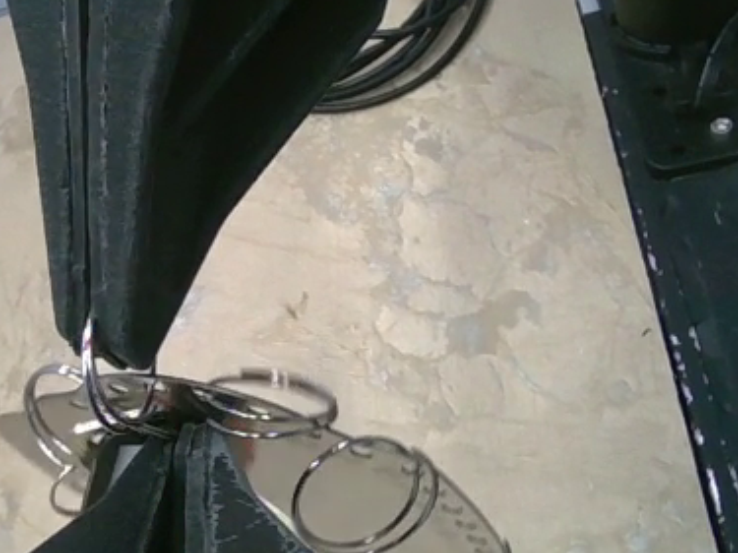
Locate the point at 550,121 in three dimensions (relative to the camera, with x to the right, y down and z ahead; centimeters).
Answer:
(9.8, -8.6, 49.4)

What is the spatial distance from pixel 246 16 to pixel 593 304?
33.4cm

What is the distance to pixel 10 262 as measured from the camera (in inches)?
22.02

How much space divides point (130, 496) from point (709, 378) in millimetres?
339

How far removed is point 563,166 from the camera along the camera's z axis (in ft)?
1.563

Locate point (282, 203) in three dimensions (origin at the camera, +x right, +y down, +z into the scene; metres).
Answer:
(-0.054, -0.044, 0.516)

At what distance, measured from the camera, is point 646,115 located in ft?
1.532

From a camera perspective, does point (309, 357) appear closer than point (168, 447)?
No

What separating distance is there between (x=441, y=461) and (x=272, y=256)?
0.533ft

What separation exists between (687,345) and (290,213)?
228 millimetres

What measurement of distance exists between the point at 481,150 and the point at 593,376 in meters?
0.152

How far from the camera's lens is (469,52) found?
540 mm

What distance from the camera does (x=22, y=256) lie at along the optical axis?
55.9 centimetres

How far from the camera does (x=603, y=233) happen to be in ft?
1.471

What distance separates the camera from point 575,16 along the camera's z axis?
531mm

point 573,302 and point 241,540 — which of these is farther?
point 573,302

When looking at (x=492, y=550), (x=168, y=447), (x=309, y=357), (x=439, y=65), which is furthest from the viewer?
(x=439, y=65)

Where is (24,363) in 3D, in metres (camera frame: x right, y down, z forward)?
(-0.218, 0.055, 0.508)

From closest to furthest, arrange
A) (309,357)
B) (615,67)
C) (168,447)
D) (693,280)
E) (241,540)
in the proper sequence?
1. (241,540)
2. (168,447)
3. (693,280)
4. (309,357)
5. (615,67)

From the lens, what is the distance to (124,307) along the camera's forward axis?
11.8 centimetres

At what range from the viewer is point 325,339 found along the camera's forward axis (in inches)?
18.00

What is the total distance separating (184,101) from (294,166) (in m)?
0.416

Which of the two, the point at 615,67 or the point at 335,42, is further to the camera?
the point at 615,67
